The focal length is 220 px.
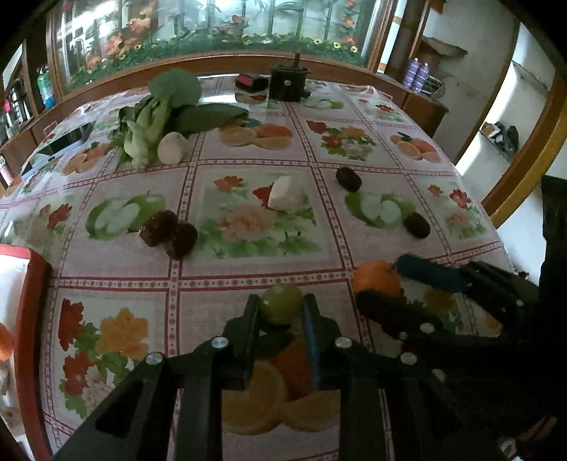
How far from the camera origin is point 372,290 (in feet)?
0.381

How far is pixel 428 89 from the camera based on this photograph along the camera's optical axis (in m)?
0.848

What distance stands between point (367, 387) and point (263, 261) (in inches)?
4.15

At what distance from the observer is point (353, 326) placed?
0.425 feet

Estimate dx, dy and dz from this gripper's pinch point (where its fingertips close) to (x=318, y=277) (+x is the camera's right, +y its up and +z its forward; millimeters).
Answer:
(26, 12, 15)

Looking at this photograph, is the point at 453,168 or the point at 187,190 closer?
the point at 187,190

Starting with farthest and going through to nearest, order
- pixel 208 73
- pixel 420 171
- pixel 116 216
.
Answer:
1. pixel 208 73
2. pixel 420 171
3. pixel 116 216

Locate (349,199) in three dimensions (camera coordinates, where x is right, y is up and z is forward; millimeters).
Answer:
(64, 41, 191)

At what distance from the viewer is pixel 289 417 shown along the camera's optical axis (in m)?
0.095

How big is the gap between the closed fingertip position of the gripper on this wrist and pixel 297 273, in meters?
0.024

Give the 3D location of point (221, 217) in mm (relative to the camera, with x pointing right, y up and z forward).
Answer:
(-45, 20, 160)

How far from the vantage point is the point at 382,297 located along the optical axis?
0.108m

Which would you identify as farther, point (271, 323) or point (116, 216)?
point (116, 216)

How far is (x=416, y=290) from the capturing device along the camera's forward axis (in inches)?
5.83

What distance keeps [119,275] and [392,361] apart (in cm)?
16.9

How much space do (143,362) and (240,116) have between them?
28.7 centimetres

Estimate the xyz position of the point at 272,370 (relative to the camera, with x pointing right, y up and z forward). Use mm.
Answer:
(-5, -72, 110)

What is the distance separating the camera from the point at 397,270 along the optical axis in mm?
151

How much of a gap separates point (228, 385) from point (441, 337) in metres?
0.092

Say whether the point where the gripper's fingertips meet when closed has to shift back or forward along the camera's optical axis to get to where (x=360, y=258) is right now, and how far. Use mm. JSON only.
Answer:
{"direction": "forward", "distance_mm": 27}

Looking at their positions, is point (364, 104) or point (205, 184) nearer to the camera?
point (205, 184)

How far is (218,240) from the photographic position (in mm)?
150

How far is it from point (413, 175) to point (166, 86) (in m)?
0.343

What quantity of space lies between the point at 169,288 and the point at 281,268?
76 millimetres

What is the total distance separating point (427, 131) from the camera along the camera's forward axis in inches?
42.41

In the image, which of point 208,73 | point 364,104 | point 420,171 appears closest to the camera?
point 420,171

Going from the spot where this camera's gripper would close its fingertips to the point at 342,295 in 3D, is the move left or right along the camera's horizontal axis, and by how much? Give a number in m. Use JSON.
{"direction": "right", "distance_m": 0.042}
